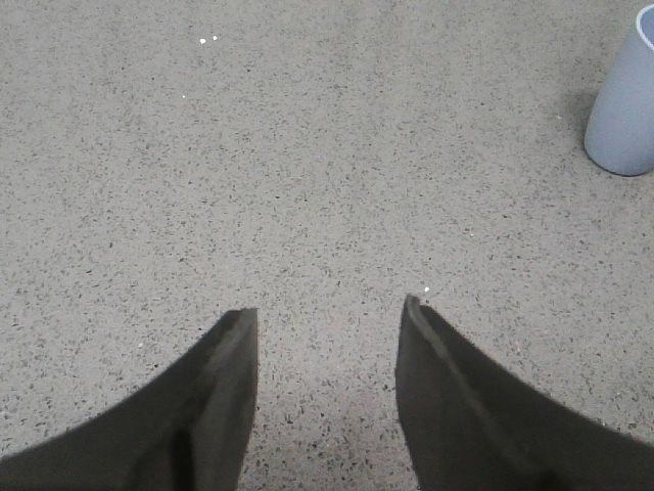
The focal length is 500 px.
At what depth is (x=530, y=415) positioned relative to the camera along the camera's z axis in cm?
7.3

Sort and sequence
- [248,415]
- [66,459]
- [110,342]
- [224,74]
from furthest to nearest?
1. [224,74]
2. [110,342]
3. [248,415]
4. [66,459]

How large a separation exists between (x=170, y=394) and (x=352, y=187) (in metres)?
0.298

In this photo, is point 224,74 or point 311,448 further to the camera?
point 224,74

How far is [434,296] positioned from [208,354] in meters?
0.247

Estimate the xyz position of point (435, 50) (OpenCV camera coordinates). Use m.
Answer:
(0.100, -0.160, 0.468)

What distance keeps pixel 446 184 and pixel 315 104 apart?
12.9 centimetres

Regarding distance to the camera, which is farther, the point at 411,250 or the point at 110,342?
the point at 411,250

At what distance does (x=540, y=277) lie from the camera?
33.3cm

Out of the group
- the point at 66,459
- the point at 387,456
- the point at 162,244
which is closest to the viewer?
the point at 66,459

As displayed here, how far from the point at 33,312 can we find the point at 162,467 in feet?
0.930

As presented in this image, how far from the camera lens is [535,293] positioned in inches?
12.84

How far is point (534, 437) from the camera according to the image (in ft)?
0.220

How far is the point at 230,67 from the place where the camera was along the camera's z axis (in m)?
0.442

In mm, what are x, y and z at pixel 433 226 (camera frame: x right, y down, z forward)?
(75, 3, 353)

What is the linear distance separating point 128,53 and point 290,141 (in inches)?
7.02

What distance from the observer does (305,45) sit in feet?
1.526

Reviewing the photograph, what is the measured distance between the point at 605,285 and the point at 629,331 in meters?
0.032

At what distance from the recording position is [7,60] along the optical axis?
434mm

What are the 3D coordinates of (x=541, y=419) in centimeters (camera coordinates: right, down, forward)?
(3.0, 2.8, 7.1)

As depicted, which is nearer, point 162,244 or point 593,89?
point 162,244

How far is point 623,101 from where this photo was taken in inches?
13.53

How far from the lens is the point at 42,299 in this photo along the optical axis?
0.309 metres
